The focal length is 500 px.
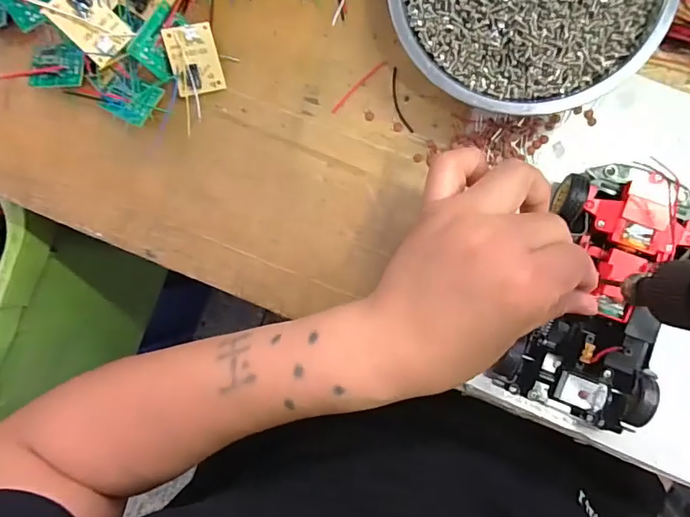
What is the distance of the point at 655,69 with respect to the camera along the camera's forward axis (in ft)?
0.962

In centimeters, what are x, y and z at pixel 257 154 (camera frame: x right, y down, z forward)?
(-5.6, -6.6, 32.2)

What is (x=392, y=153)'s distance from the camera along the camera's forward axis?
12.40 inches

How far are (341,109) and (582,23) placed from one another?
143 millimetres

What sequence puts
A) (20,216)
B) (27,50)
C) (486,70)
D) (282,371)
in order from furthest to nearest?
(20,216) > (27,50) > (486,70) > (282,371)

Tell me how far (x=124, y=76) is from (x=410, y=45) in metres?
0.184

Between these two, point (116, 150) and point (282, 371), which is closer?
point (282, 371)

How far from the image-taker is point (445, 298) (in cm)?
21.5

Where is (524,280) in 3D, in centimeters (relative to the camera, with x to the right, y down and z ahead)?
(7.3, 0.9, 20.2)

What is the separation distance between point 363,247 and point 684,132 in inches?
7.92

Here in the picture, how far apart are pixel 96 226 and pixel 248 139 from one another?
0.396 feet

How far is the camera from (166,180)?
1.085 feet

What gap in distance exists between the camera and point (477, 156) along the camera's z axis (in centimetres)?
24.4

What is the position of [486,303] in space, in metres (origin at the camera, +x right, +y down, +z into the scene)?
(0.059, 0.019, 0.205)

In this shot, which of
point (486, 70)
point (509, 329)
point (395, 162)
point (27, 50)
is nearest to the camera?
point (509, 329)

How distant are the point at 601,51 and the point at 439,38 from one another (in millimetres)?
85

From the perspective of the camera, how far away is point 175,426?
26.0 cm

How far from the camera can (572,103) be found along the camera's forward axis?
0.856ft

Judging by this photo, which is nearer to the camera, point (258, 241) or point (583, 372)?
point (583, 372)

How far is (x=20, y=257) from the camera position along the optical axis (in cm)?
42.9

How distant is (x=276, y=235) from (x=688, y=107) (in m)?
0.259

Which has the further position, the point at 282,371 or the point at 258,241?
the point at 258,241

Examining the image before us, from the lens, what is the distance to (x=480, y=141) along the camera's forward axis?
302 mm
